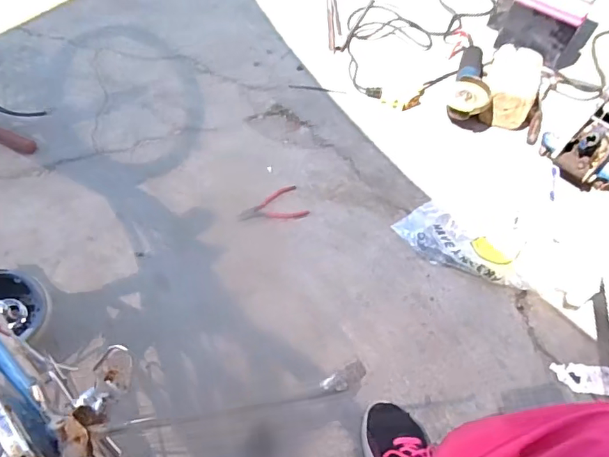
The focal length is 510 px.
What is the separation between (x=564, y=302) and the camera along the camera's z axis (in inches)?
39.13

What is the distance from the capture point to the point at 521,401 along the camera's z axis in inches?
34.44

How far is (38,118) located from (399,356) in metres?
0.98

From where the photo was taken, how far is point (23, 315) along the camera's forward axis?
30.45 inches

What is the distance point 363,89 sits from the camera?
1.30 m

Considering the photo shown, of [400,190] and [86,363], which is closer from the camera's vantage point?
[86,363]

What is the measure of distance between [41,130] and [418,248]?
0.90 metres

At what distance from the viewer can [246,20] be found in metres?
1.45

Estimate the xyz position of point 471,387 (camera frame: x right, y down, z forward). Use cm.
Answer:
(28.2, 27.1, 87.2)

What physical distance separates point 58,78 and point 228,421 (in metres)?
0.97

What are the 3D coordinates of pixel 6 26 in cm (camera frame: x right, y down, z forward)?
(-80.6, -54.4, 134.3)

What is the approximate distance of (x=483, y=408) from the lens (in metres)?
0.86

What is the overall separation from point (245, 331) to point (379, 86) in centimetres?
73.3

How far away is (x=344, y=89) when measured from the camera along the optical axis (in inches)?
51.34

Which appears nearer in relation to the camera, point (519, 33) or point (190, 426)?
point (190, 426)

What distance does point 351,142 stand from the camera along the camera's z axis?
1.22m

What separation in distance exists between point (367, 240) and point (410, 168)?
228 millimetres

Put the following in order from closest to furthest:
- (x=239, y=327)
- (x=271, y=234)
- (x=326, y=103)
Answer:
(x=239, y=327), (x=271, y=234), (x=326, y=103)

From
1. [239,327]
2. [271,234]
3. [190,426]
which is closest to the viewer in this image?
[190,426]

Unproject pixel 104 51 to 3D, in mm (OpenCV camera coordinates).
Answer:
(-535, -471, 1342)

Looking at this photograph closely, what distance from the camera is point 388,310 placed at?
0.97 m

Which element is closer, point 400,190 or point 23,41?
point 400,190

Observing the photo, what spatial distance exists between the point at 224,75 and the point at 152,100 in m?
0.20
